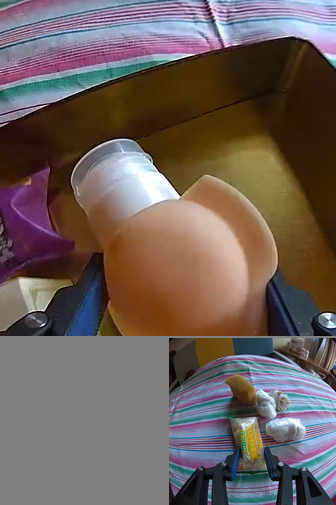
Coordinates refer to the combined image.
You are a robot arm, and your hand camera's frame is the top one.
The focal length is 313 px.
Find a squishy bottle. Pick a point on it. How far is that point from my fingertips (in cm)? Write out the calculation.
Where the fingertips would meet: at (180, 257), depth: about 13.1 cm
Squishy bottle: at (188, 264), depth: about 9.4 cm
Ahead = object depth - fingertip depth = 9.4 - 13.1 = -3.7 cm
Right of the fingertips: about 0.2 cm
Down from the fingertips: about -0.8 cm
Distance = sqrt(ahead^2 + right^2 + down^2) = sqrt((-3.7)^2 + 0.2^2 + (-0.8)^2) = 3.8 cm
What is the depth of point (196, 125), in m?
0.191
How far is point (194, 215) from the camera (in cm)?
10.0
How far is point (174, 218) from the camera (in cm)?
9.8
